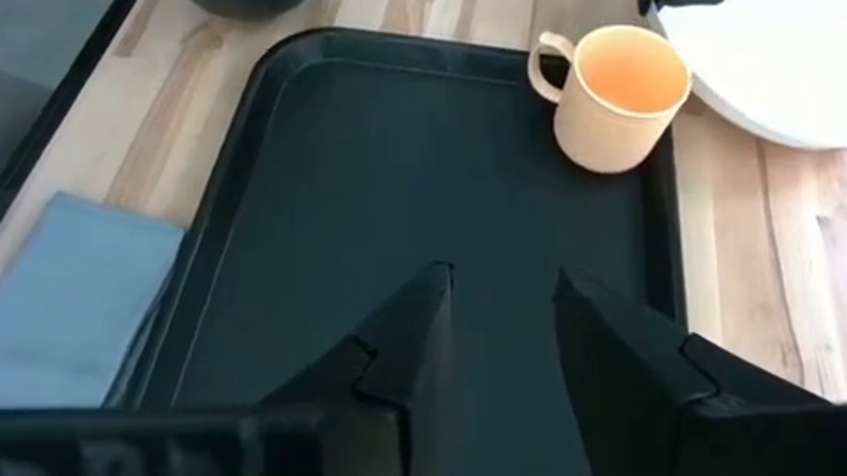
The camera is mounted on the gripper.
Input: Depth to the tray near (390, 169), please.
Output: 0.463 m
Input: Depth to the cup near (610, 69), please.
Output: 0.447 m
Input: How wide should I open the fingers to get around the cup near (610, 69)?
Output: 0.097 m
